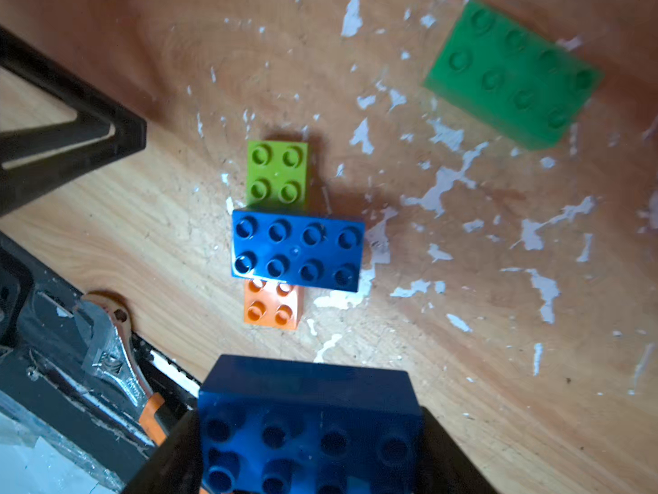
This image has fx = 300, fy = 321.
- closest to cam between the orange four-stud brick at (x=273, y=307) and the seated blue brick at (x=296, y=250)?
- the seated blue brick
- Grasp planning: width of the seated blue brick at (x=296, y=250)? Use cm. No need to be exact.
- around 3 cm
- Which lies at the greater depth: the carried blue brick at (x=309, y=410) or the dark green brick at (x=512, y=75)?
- the dark green brick
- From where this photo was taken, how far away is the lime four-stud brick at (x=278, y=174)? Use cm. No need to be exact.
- around 16 cm
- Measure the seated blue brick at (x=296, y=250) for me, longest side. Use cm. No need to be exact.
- around 6 cm
